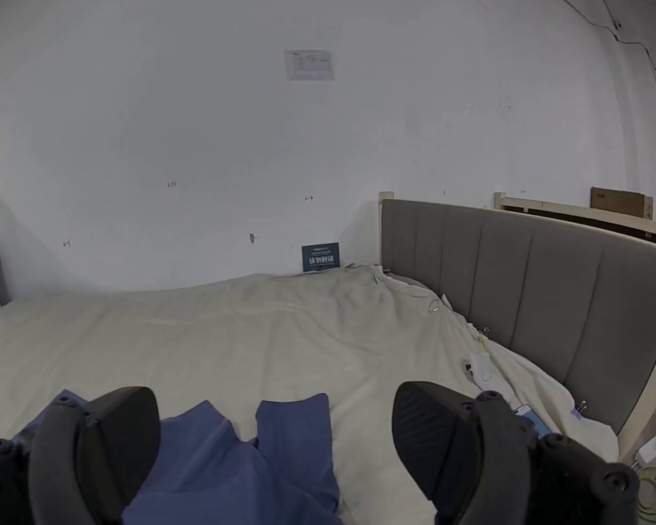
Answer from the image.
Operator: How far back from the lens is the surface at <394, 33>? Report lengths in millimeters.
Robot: 1098 mm
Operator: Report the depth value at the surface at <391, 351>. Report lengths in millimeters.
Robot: 592 mm
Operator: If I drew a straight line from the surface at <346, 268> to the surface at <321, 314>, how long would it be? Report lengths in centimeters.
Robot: 47.7 cm
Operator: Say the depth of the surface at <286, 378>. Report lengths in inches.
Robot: 20.6 in
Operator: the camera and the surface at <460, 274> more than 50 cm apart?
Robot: yes
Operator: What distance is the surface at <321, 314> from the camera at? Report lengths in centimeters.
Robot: 78.3 cm
